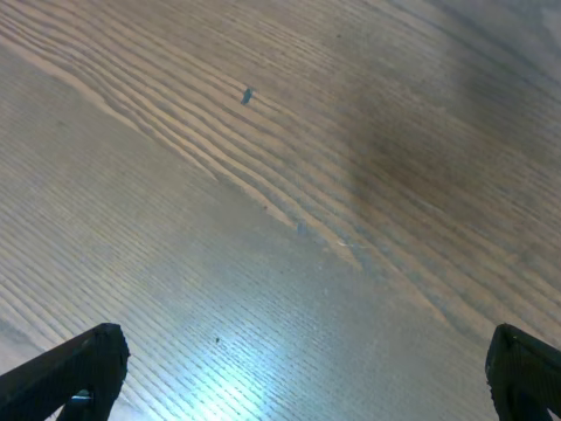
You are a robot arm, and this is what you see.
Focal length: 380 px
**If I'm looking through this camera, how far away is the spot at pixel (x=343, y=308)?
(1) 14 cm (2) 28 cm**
(2) 28 cm

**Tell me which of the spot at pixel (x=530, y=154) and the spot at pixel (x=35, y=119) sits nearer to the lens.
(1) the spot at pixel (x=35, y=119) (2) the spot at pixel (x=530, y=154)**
(2) the spot at pixel (x=530, y=154)

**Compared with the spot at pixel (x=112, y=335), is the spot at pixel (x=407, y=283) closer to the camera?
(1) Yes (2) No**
(2) No

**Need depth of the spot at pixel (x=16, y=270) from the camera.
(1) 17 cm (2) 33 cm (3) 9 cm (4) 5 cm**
(2) 33 cm

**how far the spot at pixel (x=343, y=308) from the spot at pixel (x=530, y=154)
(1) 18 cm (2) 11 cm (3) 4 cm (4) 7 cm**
(1) 18 cm

